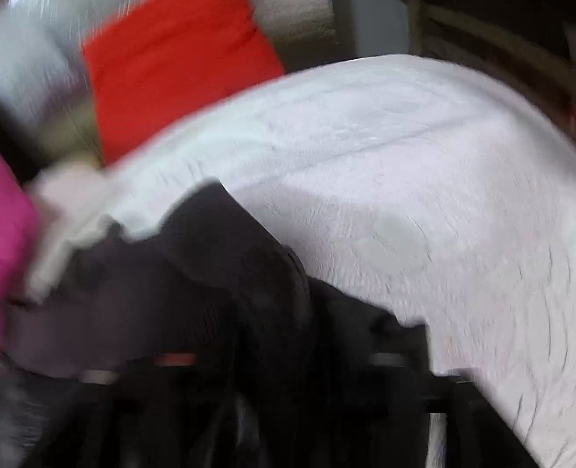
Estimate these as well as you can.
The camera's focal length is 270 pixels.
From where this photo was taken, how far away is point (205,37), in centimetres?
Estimated at 36.9 centimetres.
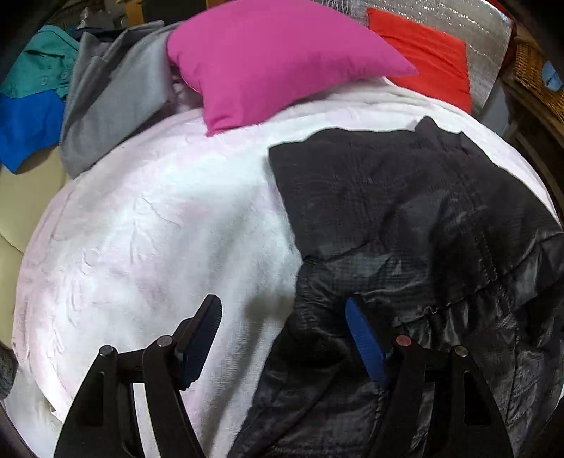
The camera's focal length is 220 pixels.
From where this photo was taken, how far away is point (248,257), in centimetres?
Estimated at 16.7 centimetres.
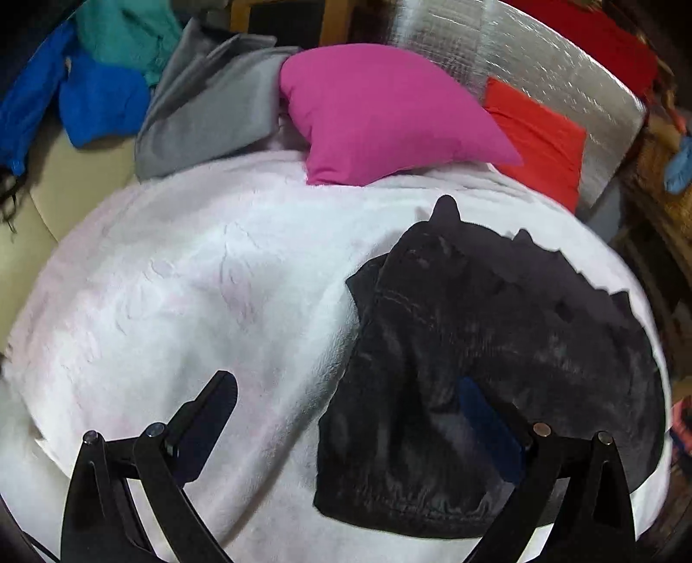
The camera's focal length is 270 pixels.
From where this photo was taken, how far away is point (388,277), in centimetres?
Estimated at 17.7 centimetres.
